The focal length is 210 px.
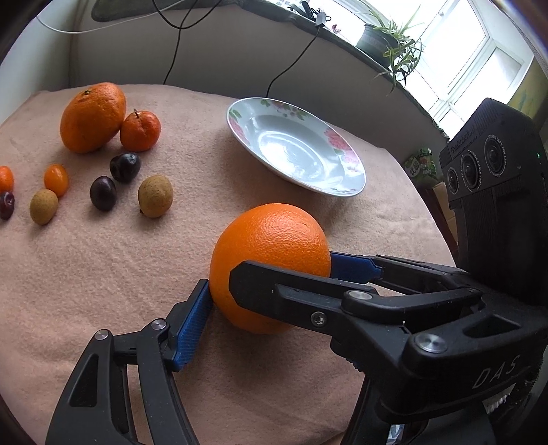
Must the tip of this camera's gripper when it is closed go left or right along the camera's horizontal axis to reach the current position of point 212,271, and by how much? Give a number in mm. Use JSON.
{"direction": "left", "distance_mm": 28}

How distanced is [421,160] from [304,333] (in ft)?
2.963

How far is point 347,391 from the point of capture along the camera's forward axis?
4.47 inches

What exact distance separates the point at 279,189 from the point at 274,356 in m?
0.148

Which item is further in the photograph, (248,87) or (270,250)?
(248,87)

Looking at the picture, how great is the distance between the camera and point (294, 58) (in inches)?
13.80

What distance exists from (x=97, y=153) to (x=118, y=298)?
0.139 m

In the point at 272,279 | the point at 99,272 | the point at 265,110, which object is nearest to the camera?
the point at 272,279

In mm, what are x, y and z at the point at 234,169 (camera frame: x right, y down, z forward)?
(-35, -56, 194)

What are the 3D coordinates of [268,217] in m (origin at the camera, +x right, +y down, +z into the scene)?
(-0.001, -0.005, 0.102)

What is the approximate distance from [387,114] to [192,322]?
2.392 feet

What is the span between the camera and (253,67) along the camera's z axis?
35.4cm

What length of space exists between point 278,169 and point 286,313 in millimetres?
126

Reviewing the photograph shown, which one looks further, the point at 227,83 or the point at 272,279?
the point at 227,83

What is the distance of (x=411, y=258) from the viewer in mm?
239

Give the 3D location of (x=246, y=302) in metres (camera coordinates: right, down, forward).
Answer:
(-0.009, 0.028, 0.076)

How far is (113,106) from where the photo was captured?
12.0cm

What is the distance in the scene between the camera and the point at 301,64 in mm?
366

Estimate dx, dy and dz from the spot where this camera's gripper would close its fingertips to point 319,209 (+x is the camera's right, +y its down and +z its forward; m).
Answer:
(0.050, -0.053, 0.080)

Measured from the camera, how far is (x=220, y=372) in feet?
0.316

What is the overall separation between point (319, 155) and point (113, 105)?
248 mm

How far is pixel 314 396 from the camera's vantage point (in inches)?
4.13

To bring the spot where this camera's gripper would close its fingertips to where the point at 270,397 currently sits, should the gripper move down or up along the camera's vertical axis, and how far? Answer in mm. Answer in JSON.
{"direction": "down", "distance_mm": 67}

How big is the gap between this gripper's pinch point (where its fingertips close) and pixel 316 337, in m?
0.053

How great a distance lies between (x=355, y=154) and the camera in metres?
0.260

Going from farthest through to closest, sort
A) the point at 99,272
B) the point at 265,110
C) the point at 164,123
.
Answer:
1. the point at 265,110
2. the point at 164,123
3. the point at 99,272

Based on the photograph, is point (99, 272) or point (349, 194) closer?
point (99, 272)
